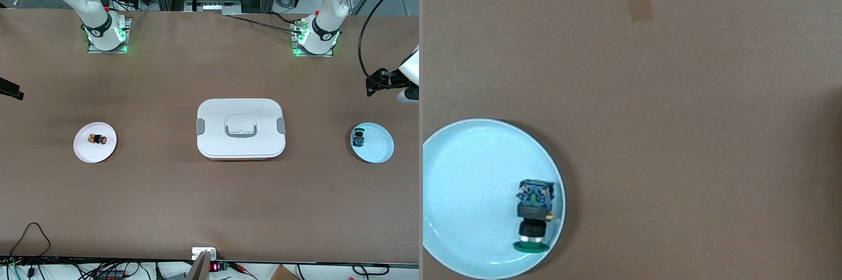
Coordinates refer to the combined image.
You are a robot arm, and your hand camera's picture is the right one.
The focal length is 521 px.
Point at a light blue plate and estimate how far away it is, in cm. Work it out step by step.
Position in the image: (455, 193)
Edges: (485, 119), (485, 279)
Size in the image = 279 - 119 = 160 px
Physical size: about 18.3 cm
Depth = focal length * physical size / size in the image = 521 * 18.3 / 160 = 59.6 cm
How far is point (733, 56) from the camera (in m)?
0.556
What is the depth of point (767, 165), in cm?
57.3
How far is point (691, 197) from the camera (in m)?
0.585
